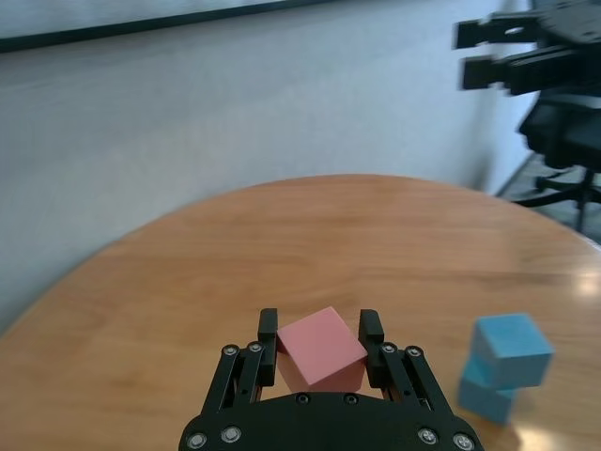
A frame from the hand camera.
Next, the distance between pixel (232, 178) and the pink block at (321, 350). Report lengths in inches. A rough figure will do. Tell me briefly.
A straight line from pixel (232, 178) to the pink block at (321, 350) would be 20 inches long.
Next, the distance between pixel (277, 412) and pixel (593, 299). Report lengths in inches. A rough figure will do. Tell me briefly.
A straight line from pixel (277, 412) to pixel (593, 299) would be 12 inches long.
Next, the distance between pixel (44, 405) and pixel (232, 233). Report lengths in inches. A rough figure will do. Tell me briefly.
A straight line from pixel (44, 405) to pixel (232, 233) would be 10 inches long.
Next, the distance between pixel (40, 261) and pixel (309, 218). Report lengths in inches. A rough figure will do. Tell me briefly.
A straight line from pixel (40, 261) to pixel (309, 218) would be 13 inches long.
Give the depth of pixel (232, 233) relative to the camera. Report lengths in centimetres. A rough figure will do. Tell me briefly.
The distance between the lens and pixel (232, 233) is 47 centimetres.
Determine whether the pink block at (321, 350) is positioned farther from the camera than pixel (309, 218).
No.
